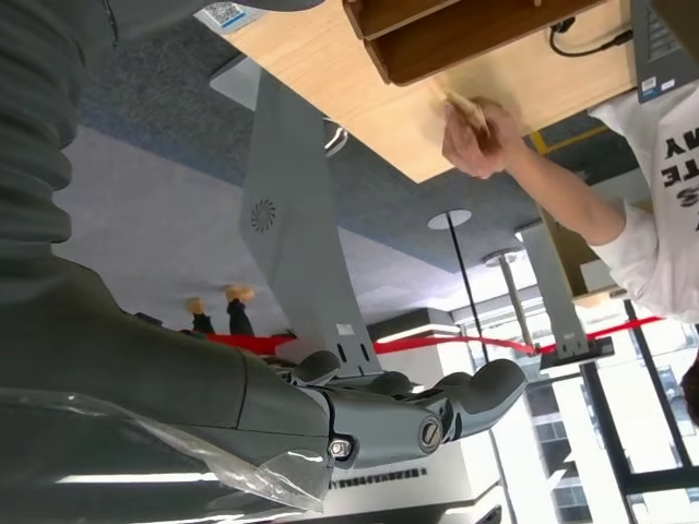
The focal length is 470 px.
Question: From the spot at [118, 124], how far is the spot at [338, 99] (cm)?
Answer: Around 139.5 cm.

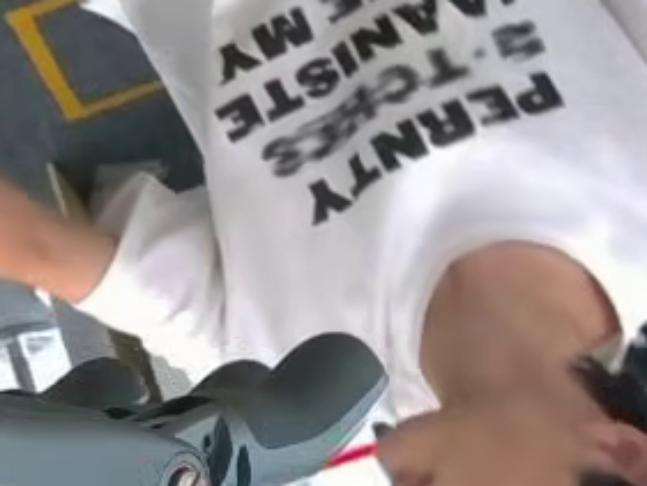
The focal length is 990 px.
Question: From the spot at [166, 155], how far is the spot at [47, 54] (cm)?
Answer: Around 81.4 cm.

